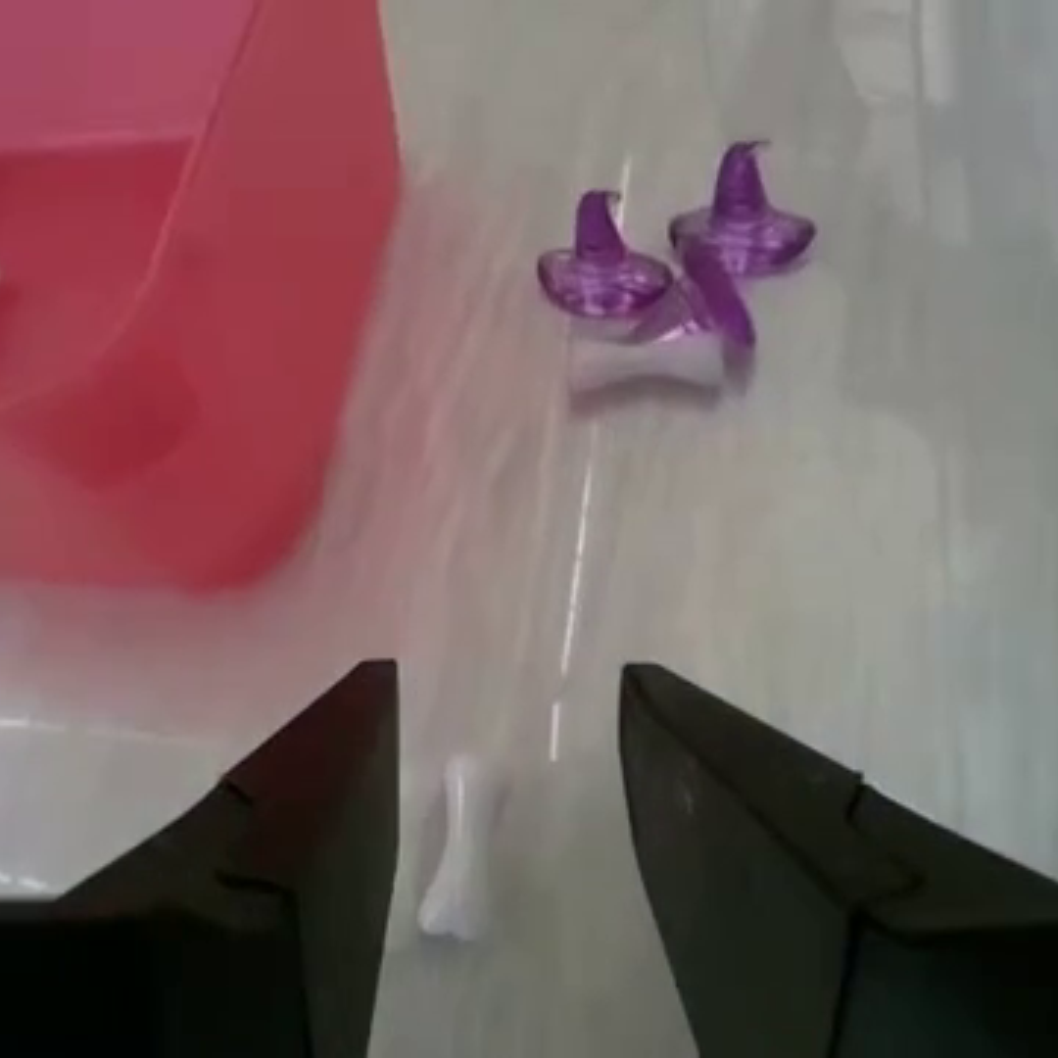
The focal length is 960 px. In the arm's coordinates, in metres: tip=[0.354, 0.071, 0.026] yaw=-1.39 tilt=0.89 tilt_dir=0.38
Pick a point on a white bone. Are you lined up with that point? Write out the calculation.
White bone: pixel (456, 847)
Spot straight below the gripper: (548, 776)
Offset right in the image: about -0.014 m
Offset up in the image: about -0.010 m
Image right, in the arm's axes = (cos(yaw), sin(yaw)) = (cos(-1.39), sin(-1.39)) = (0.180, -0.984)
Image up, in the arm's axes = (-sin(yaw), cos(yaw)) = (0.984, 0.180)
Move = offset right * image right + offset up * image up = -0.014 * (0.180, -0.984) + (-0.010) * (0.984, 0.180) = (-0.012, 0.012) m
Goal = tip + move = (0.354, 0.071) + (-0.012, 0.012) = (0.342, 0.083) m
Distance to move = sqrt((-0.012)^2 + 0.012^2) = 0.017 m
Lined up (within 0.02 m)? 0.017 < 0.02, so yes
